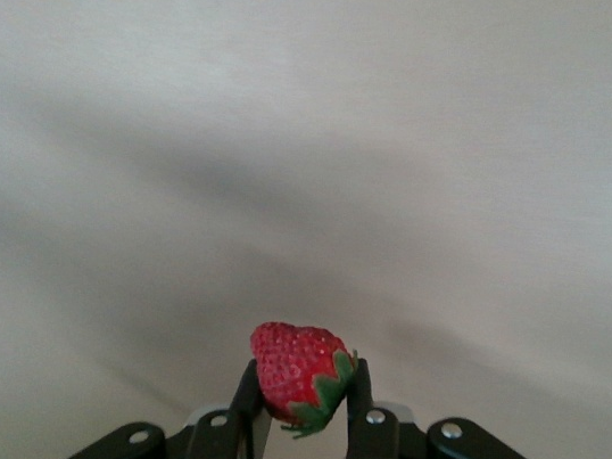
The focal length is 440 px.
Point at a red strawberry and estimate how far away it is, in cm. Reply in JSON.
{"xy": [305, 366], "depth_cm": 13.5}
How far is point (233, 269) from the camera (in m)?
0.258
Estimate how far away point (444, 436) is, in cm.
10.7
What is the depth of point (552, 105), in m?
0.204
